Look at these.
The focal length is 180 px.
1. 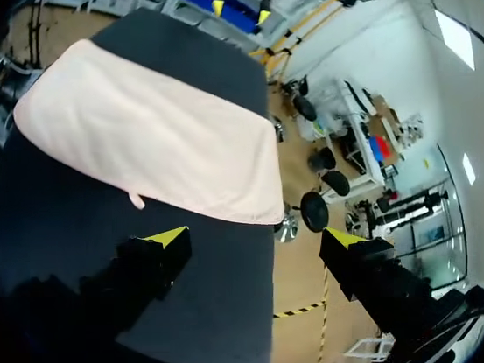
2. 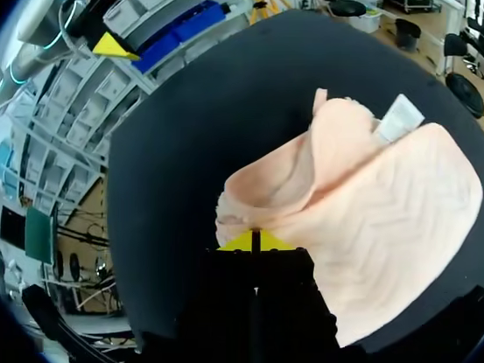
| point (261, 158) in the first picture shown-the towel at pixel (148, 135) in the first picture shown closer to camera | towel at pixel (148, 135) in the first picture shown |
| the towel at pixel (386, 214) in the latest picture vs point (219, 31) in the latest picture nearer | towel at pixel (386, 214) in the latest picture |
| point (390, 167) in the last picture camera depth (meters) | 0.148 |
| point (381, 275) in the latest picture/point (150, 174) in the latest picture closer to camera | point (381, 275) in the latest picture |
